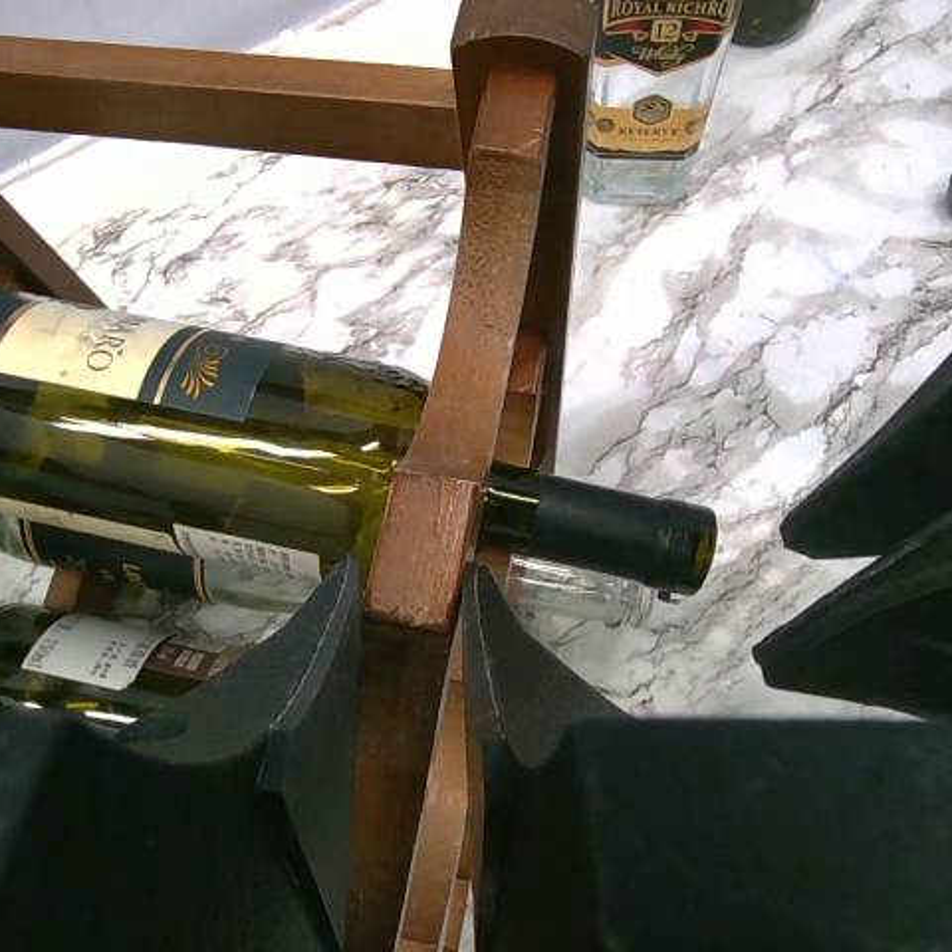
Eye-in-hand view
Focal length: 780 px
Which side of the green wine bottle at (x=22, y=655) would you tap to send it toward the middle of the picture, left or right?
left

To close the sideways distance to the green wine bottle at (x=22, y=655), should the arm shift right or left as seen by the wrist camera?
left

